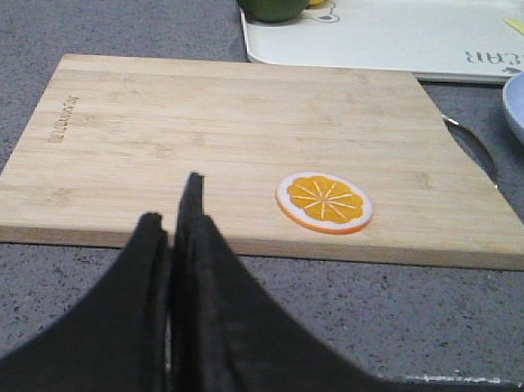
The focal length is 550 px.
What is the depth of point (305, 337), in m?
0.074
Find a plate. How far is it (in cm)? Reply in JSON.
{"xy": [521, 92], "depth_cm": 48.1}
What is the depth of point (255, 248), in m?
0.324
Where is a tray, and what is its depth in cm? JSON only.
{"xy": [453, 36], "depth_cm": 64.1}
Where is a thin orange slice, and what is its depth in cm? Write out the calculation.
Pixel: (321, 201)
Edges: (277, 189), (370, 215)
Size in pixels = √((370 − 277)² + (215 − 189)²) = 97 px
True size ≈ 5.7 cm
Distance = focal length × true size ÷ size in pixels = 550 × 5.7 ÷ 97 = 32.3 cm
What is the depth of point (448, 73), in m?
0.533
